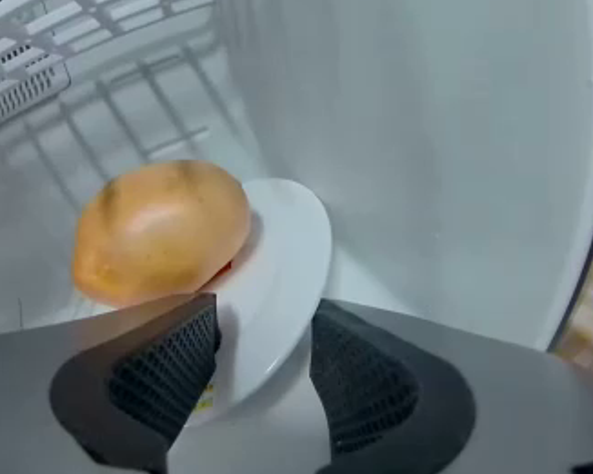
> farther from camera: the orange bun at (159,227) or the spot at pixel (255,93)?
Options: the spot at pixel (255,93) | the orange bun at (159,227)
the spot at pixel (255,93)
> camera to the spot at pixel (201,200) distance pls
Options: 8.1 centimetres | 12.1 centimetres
12.1 centimetres
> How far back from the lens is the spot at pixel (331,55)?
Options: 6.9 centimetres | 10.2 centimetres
6.9 centimetres
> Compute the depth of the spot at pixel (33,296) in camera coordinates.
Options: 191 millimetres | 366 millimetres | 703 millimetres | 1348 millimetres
191 millimetres
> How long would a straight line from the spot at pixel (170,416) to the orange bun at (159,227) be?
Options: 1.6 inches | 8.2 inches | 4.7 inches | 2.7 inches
2.7 inches
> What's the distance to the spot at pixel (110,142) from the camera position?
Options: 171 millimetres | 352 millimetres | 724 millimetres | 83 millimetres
171 millimetres
